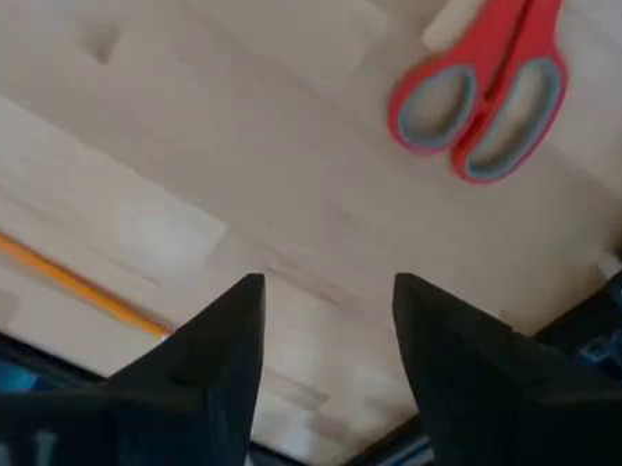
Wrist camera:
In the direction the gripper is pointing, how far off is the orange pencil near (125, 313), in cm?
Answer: 17.1
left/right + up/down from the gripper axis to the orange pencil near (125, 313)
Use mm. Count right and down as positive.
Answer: -126, 117
